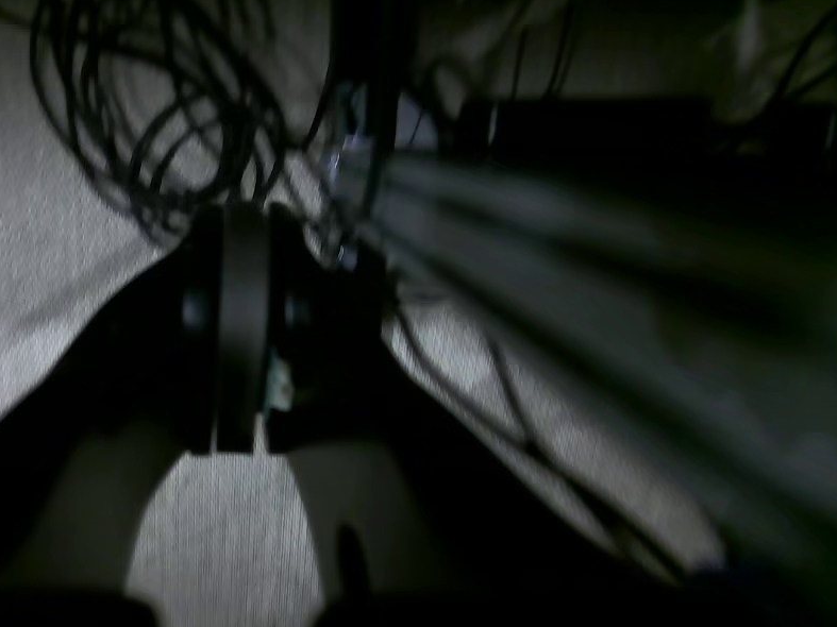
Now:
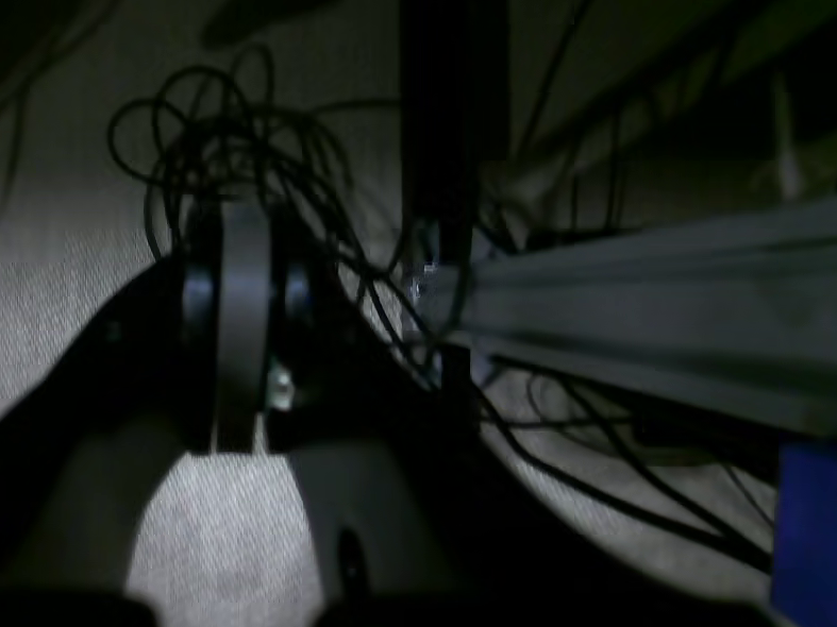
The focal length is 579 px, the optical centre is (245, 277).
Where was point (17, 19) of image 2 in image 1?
out of view
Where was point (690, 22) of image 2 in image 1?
out of view
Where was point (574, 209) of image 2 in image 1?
[517, 70]
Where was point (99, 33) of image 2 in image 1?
out of view
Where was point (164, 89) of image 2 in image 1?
out of view
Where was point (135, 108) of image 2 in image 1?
out of view
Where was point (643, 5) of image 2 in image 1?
out of view
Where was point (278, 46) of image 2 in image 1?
out of view
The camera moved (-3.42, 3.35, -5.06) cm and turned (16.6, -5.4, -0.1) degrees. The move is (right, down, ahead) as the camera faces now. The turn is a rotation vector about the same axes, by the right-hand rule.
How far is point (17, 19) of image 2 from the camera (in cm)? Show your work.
In image 1: out of view, so can't triangulate
Depth by eye ≈ 61.7 cm
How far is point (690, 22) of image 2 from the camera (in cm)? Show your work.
In image 1: out of view, so can't triangulate
Depth by eye ≈ 50.2 cm
